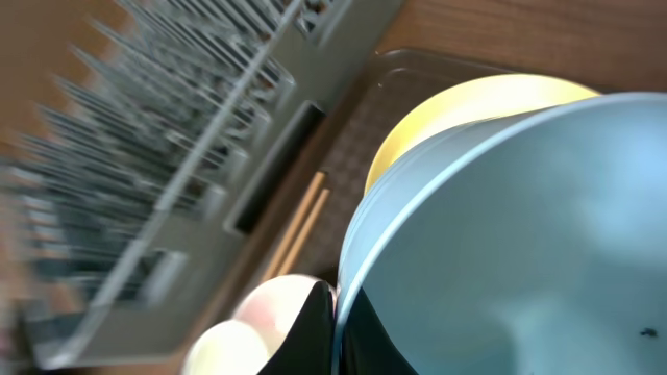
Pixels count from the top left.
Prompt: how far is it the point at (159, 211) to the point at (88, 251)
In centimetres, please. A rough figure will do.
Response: 24 cm

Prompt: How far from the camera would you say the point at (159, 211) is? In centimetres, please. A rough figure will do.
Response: 27 cm

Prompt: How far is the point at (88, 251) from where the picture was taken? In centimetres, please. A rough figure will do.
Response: 43 cm

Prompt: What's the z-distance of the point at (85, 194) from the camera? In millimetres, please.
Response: 492 mm

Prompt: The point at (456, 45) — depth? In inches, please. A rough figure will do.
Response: 12 in

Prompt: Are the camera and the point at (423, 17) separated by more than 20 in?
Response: no

